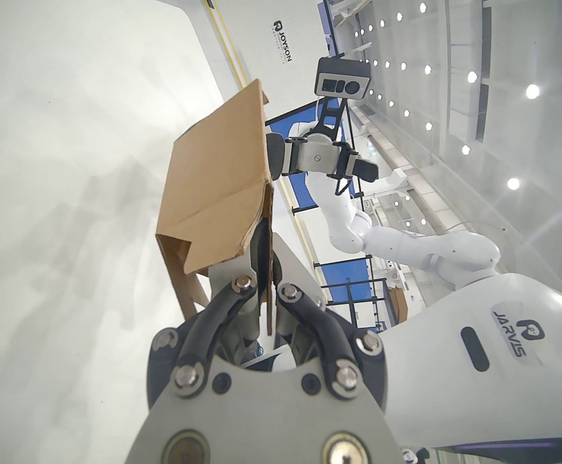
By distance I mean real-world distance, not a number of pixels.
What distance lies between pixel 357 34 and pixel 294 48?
4615 millimetres

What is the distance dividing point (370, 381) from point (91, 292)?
0.237 m

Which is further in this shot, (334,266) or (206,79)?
(334,266)

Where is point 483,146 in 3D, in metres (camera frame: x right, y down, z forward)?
(3.863, -1.613, 3.482)

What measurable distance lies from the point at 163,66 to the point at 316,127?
284mm

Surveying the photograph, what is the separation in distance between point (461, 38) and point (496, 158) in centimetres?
211.5

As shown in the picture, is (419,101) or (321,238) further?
(419,101)

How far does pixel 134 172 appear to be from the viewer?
26.1cm

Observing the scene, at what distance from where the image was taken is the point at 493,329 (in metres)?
0.290

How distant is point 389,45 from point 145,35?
7075 millimetres

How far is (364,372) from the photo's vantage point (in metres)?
0.062

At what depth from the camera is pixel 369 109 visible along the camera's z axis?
20.780ft

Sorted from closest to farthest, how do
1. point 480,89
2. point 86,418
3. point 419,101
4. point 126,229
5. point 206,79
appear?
point 86,418, point 126,229, point 206,79, point 480,89, point 419,101

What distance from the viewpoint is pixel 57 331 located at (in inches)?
6.21

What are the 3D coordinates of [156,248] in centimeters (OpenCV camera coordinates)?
(-14.8, 1.7, 27.4)

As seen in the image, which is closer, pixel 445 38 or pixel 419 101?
pixel 445 38

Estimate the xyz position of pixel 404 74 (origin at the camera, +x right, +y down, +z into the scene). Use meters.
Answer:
(3.301, -3.938, 4.821)

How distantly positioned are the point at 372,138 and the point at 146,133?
7068 mm

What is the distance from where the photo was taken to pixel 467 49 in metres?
3.060

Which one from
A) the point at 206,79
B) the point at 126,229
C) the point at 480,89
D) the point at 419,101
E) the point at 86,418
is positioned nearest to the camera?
the point at 86,418

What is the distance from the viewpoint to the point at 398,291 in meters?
1.805

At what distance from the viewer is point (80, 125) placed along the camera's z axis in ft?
0.671

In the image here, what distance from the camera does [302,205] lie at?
3539 mm
